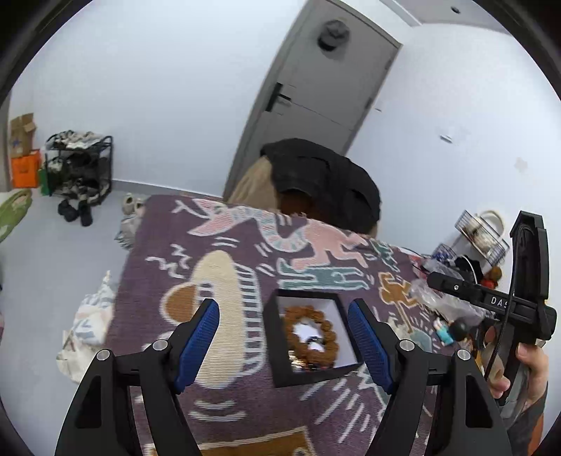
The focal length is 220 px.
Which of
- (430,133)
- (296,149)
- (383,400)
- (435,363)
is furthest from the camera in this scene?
(430,133)

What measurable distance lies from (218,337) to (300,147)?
0.64 metres

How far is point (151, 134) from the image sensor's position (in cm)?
123.9

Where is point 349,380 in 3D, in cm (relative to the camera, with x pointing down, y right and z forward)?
(20.2, 9.8, 26.2)

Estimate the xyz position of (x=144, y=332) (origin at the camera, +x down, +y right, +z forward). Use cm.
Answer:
(10.5, -16.3, 20.3)

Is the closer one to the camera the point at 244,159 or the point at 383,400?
the point at 383,400

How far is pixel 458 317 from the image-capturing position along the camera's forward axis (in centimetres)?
41.9

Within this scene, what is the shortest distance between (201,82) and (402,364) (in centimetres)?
167.3

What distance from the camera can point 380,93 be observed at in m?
1.35

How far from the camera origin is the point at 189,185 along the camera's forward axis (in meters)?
1.64

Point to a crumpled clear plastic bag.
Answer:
(435, 298)

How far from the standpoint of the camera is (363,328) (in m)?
0.09

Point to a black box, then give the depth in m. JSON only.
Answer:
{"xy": [309, 376], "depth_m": 0.206}

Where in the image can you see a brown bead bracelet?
(328, 328)

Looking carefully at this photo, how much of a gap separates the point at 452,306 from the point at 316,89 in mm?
1619

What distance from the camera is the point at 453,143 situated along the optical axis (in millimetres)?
833

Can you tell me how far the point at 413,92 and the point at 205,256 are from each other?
169.9cm

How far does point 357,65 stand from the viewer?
3.935 feet

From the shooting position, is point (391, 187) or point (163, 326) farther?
point (391, 187)

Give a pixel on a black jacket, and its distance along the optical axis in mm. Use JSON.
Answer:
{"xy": [323, 175], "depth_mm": 687}

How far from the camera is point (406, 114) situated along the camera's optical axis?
3.733ft

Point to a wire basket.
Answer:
(480, 235)
